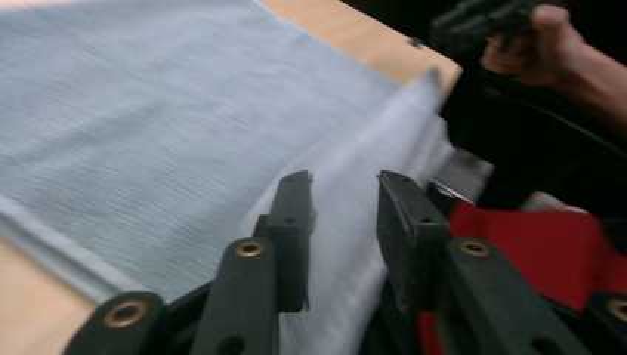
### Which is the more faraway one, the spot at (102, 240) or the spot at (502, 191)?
the spot at (502, 191)

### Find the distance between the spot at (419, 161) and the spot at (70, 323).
27.9 cm

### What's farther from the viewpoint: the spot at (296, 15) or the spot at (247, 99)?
the spot at (296, 15)

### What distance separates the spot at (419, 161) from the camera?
30.8 cm

